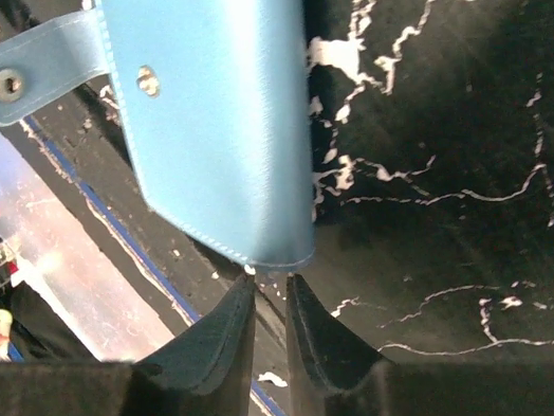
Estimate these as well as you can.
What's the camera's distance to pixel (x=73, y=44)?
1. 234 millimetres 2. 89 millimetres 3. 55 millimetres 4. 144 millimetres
4
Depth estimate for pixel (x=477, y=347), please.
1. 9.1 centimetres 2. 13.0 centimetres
2
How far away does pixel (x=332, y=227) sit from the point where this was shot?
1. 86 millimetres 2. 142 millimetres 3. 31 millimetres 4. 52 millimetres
2
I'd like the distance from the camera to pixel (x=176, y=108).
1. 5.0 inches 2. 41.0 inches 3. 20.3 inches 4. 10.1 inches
1
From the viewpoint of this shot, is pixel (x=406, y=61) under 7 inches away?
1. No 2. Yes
2
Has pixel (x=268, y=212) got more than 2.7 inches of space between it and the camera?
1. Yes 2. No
1
